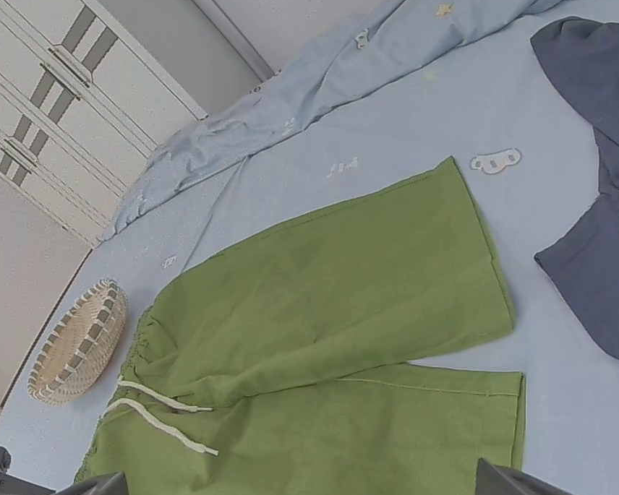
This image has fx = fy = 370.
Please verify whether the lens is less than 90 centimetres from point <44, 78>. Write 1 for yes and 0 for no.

0

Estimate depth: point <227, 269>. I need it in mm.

506 millimetres

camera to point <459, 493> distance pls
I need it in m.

0.185 metres

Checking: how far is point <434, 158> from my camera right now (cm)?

42.4 centimetres

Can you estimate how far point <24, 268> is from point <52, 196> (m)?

1.060 metres

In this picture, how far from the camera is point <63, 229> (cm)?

243.4 centimetres

